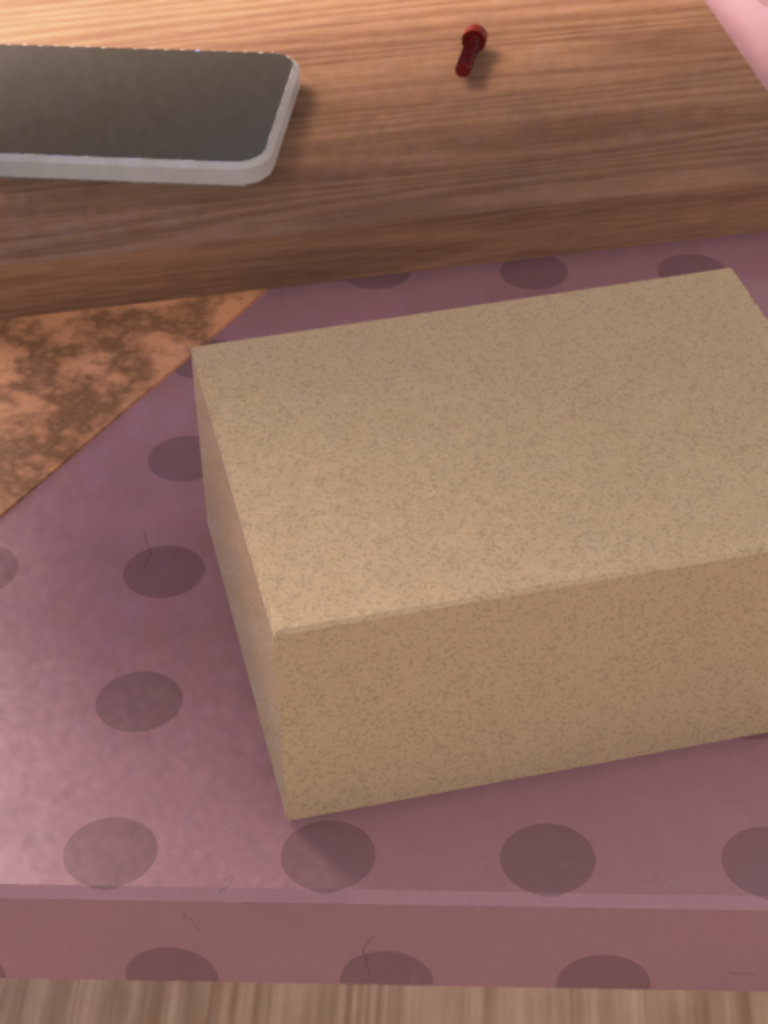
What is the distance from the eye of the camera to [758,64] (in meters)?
0.704

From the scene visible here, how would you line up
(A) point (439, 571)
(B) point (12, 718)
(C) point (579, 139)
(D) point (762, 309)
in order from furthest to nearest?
(C) point (579, 139) > (D) point (762, 309) > (B) point (12, 718) > (A) point (439, 571)

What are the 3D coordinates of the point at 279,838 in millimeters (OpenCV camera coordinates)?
(-22, 67, 439)

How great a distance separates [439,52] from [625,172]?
9.5 centimetres

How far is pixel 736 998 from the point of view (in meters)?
1.203

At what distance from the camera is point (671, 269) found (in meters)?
0.607

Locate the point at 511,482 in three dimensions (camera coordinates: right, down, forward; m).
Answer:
(0.027, -0.006, 0.444)

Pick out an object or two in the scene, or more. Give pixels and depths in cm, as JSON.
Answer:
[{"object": "box", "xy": [495, 535], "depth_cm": 43.1}]

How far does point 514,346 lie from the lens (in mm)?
484

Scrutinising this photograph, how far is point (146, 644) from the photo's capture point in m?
0.487

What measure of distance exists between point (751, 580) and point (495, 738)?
62 mm

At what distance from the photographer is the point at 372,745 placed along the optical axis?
43.4 cm

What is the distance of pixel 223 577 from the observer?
0.500 metres

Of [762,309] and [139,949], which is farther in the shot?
[762,309]

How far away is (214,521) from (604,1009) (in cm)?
77.0

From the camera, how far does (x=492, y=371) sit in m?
0.476

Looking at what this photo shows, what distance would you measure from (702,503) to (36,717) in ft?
0.500

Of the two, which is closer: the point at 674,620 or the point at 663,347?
the point at 674,620
